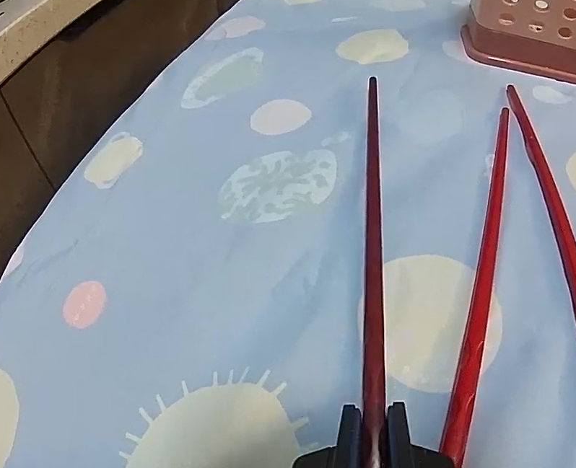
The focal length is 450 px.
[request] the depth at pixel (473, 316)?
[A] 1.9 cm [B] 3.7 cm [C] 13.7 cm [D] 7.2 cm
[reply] C
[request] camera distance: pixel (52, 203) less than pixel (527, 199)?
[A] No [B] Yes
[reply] A
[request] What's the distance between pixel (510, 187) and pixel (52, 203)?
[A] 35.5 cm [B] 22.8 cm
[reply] B
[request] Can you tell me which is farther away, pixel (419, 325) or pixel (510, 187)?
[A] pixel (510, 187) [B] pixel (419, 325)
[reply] A
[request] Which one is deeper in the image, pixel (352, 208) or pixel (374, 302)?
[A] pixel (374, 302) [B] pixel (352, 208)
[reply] B
